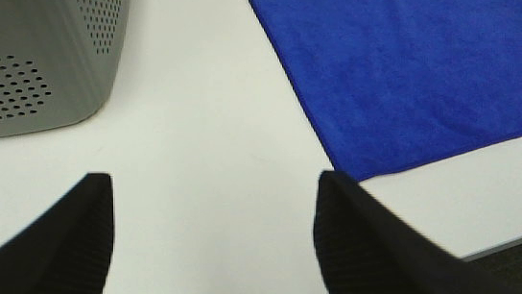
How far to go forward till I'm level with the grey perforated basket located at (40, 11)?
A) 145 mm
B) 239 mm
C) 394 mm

B) 239 mm

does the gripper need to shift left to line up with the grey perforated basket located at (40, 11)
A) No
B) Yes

B) Yes

